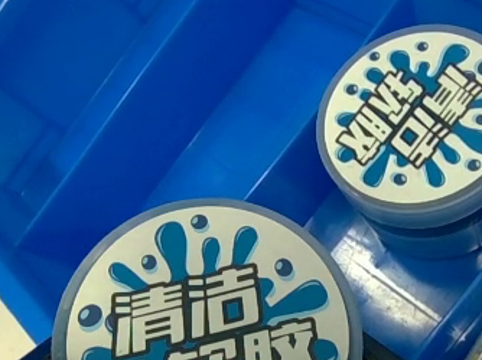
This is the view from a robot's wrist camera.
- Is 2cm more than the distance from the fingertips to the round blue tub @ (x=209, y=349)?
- No
